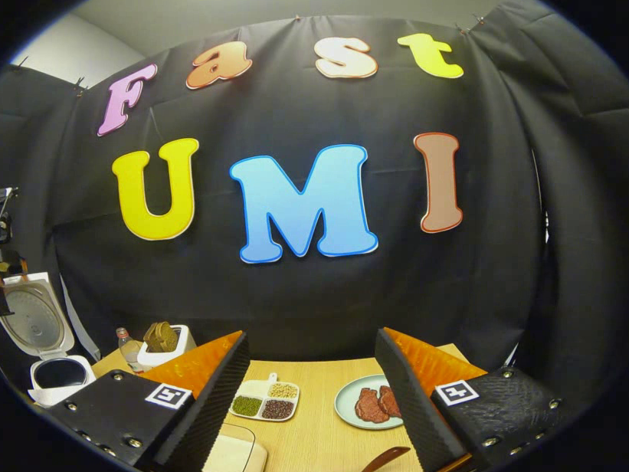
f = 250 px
Q1. how far apart the surface at column 430, row 128 and the surface at column 435, row 69
I need it in centimetres. Round it. Return JSON.
A1. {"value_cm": 28}

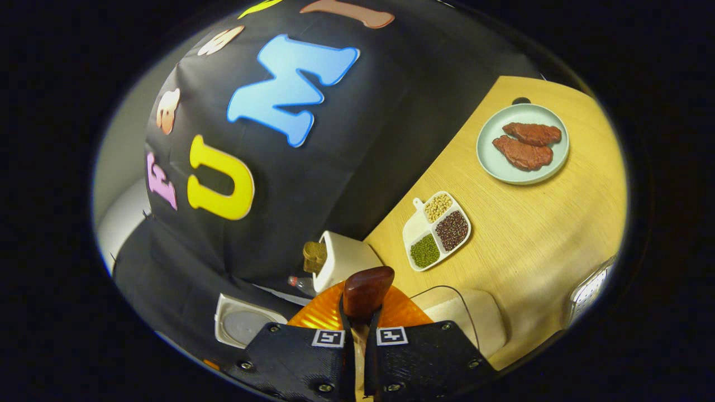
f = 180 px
Q2. how far apart the surface at column 270, row 84 and the surface at column 441, row 152
I need it in centimetres. Round it. Return JSON.
A2. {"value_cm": 52}

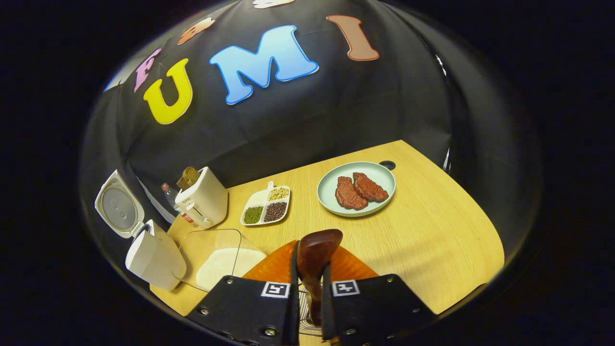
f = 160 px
Q3. how far apart the surface at column 231, row 124 and the surface at column 331, row 119
I need it in centimetres. Round it. Return JSON.
A3. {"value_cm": 36}

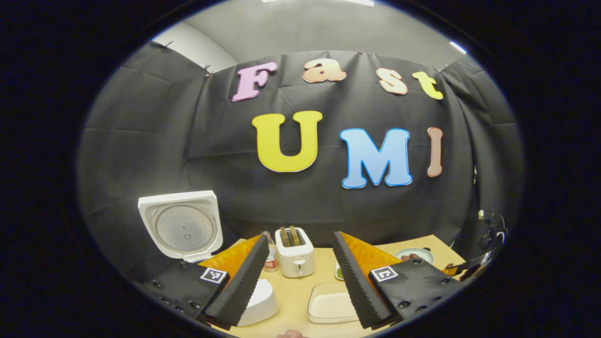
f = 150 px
Q4. how far apart the surface at column 189, row 231 and the surface at column 273, row 260
I need it in centimetres. Round it. Return JSON.
A4. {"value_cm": 36}

